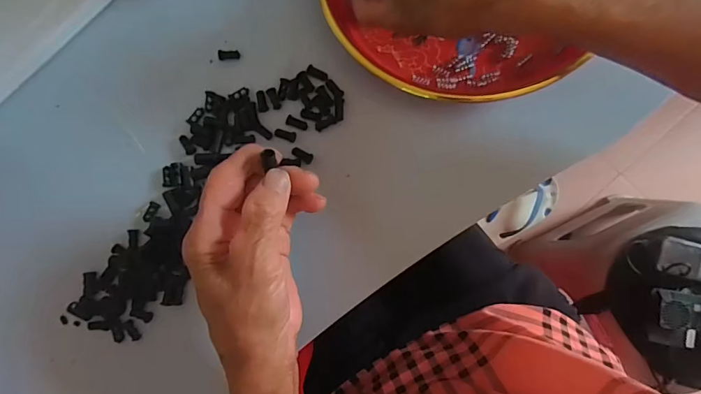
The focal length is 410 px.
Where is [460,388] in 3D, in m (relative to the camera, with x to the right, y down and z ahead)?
(0.089, 0.154, 0.328)

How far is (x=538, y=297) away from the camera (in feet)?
1.36

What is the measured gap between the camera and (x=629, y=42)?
0.686ft

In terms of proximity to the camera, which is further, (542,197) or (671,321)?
(542,197)

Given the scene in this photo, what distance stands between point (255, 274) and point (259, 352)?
0.04 meters

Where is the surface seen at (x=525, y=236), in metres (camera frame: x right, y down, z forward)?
(0.411, 0.093, 0.957)

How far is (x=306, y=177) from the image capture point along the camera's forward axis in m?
0.24

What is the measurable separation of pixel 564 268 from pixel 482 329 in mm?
625

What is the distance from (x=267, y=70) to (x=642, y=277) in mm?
616

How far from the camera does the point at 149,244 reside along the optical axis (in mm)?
315

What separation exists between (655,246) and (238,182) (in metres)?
0.64

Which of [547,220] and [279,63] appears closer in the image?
[279,63]

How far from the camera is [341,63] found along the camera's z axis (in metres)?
0.32

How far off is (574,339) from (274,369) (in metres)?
0.31

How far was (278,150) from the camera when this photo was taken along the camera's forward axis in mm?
311

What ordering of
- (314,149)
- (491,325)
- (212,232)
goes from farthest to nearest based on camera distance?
(491,325) > (314,149) > (212,232)

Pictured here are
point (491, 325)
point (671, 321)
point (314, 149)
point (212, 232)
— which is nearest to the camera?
point (212, 232)

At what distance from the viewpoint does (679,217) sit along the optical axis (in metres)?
0.68

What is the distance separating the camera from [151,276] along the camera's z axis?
314 millimetres

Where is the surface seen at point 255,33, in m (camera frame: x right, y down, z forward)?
(-0.076, -0.131, 0.327)

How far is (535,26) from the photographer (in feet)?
0.73

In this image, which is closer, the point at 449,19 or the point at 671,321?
the point at 449,19

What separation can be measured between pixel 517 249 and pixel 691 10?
2.719 ft
